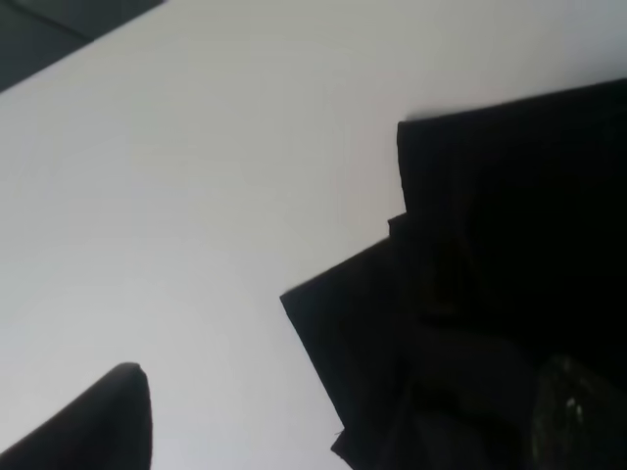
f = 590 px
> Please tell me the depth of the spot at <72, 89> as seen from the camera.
Around 11.2 inches.
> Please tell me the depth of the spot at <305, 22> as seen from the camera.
Around 10.6 inches.
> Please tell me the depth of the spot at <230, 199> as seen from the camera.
Around 11.1 inches.
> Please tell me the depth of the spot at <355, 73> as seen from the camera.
Around 10.6 inches.
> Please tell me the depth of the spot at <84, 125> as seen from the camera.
Around 11.2 inches.
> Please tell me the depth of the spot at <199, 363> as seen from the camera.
Around 11.5 inches.
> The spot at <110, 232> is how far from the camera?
Around 11.4 inches.
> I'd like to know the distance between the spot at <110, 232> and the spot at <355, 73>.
Around 5.5 inches.
